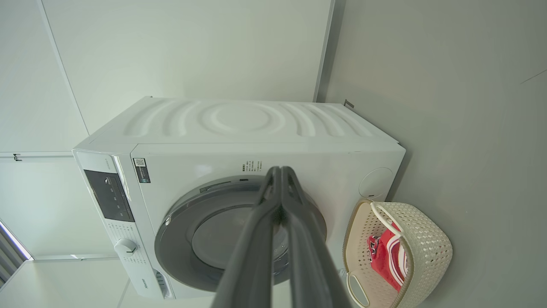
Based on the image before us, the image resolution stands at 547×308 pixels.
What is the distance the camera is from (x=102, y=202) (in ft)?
1.467

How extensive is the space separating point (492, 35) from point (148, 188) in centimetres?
68.1

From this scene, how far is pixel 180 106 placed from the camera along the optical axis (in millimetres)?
654

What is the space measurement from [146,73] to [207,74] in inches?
9.67

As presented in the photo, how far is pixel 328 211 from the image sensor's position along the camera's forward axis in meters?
0.530

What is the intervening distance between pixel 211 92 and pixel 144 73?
278mm

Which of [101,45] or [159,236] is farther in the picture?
[101,45]

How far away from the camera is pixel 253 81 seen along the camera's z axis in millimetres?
976

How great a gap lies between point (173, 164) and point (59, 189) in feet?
3.478

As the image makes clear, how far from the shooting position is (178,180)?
1.442 ft

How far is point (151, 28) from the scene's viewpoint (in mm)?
793

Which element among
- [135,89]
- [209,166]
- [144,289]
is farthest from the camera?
[135,89]

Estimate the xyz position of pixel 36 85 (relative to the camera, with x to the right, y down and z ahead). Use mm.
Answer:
(-939, -270, 790)

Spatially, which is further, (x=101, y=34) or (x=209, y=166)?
(x=101, y=34)

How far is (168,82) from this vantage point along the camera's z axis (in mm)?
903

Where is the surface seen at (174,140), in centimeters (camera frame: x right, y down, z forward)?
(-21.4, -2.8, 46.6)

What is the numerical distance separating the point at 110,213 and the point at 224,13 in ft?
2.651

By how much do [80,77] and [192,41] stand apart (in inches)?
18.89

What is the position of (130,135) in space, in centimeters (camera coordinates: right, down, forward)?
(-31.5, -3.9, 46.5)

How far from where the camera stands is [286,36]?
35.82 inches

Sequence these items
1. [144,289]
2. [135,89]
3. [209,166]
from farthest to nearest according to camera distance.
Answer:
[135,89], [144,289], [209,166]

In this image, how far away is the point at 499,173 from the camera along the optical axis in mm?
311

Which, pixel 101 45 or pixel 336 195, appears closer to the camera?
pixel 336 195
